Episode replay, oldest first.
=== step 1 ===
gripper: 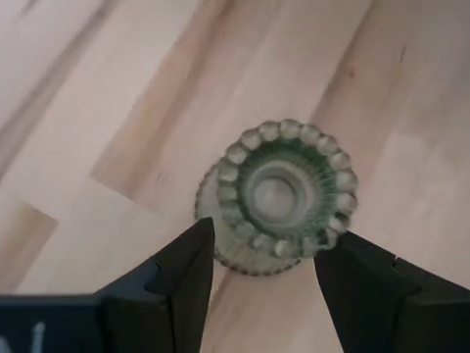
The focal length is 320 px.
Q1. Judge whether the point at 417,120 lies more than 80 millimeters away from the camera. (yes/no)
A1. Yes

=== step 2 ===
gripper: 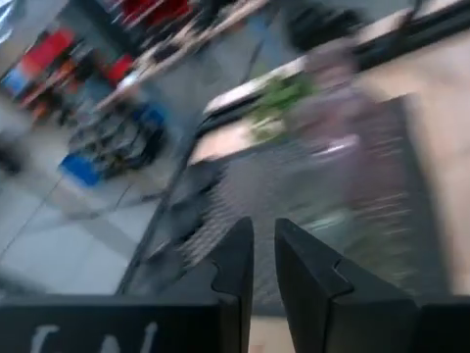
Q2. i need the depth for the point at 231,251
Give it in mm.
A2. 78

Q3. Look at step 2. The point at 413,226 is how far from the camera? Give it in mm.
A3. 221

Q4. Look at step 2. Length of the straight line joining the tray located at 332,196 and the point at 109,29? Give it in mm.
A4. 3182

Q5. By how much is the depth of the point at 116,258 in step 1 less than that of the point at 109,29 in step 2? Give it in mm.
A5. 2716

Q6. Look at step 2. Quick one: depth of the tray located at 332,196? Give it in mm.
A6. 280

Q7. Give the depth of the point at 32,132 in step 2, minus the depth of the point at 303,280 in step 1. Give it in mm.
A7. 3210

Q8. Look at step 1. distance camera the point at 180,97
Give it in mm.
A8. 184

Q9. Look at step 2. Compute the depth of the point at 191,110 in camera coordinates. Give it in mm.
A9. 3472

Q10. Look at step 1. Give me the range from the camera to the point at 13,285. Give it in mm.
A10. 164

